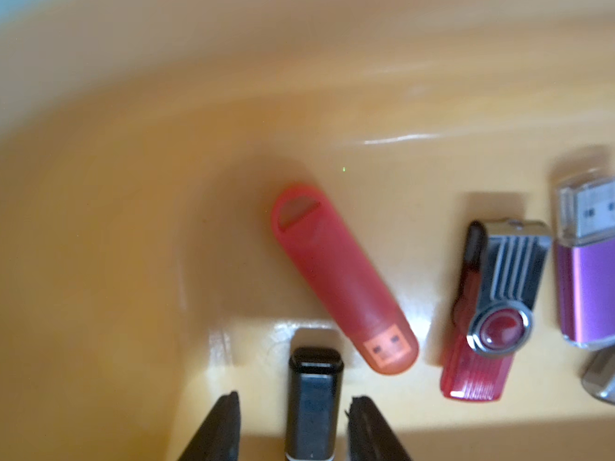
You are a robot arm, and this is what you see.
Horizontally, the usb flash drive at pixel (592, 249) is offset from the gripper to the right.
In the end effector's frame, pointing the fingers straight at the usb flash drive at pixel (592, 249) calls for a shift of 7.9 cm to the right and 4.7 cm up.
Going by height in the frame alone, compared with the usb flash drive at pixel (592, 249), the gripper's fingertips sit lower.
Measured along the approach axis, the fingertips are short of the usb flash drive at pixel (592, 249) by 1.2 cm.
